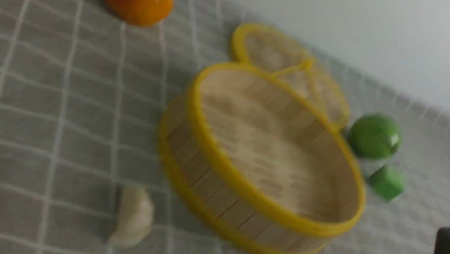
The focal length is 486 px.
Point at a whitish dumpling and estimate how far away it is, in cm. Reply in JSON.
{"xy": [132, 217], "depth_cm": 38.4}
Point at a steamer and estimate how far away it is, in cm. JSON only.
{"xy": [210, 193], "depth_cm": 43.1}
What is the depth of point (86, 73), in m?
0.466
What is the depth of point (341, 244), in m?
0.580
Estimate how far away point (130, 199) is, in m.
0.400
